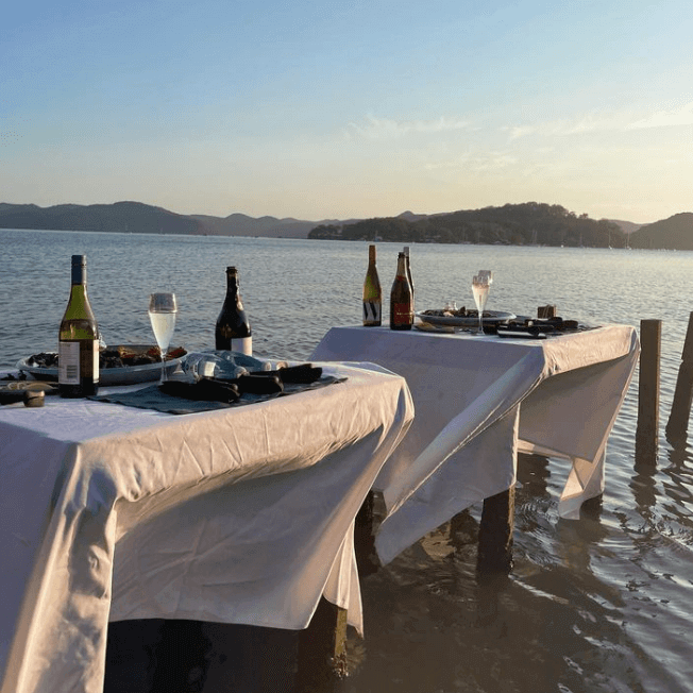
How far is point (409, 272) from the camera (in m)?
4.361
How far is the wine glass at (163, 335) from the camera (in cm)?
229.3
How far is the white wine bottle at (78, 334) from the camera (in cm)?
215.4
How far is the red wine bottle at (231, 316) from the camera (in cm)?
282.4
